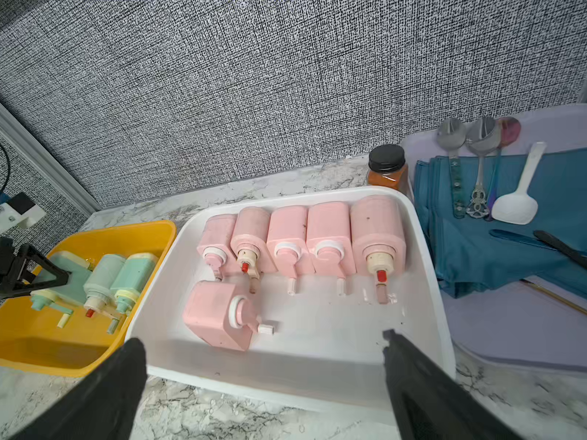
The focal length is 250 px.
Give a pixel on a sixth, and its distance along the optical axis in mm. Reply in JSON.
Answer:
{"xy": [218, 316], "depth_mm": 275}

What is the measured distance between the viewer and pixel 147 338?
12.49 inches

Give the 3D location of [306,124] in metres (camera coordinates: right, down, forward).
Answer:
(0.025, -0.199, 0.549)

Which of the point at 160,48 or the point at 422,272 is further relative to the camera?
the point at 160,48

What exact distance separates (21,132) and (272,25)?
29.75 inches

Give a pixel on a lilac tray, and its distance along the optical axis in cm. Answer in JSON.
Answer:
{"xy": [530, 343], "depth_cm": 26.5}

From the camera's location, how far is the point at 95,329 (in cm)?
41.4

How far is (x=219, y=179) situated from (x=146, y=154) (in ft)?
0.704

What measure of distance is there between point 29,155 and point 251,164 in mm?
664

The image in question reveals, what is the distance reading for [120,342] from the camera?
29.7cm

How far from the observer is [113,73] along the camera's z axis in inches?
19.89

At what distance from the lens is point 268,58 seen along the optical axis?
0.472 m

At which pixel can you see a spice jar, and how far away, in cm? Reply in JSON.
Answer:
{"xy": [387, 168], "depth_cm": 33.5}

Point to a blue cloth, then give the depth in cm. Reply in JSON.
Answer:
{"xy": [515, 248], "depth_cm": 31.6}

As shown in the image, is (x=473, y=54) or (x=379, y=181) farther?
(x=473, y=54)

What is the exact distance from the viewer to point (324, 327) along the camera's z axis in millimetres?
317

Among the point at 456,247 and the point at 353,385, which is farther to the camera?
the point at 456,247

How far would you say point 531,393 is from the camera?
0.801 feet

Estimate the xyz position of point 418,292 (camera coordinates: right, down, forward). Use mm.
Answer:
(132, 73, 287)

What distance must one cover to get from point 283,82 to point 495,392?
0.519 metres

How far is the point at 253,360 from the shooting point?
12.26 inches
